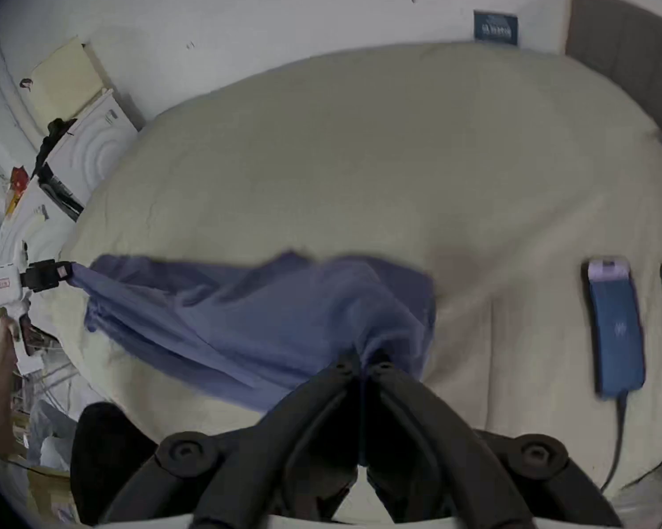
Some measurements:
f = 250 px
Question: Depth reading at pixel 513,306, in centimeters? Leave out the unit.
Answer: 19

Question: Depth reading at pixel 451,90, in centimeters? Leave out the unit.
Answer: 37

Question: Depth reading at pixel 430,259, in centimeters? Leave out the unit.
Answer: 24

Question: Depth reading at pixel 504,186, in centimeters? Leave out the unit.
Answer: 24

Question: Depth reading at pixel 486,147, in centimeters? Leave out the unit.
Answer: 28

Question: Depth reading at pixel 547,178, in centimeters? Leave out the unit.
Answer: 23

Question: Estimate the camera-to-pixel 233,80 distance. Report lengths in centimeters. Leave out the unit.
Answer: 90

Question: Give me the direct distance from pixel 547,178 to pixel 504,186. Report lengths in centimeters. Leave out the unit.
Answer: 7

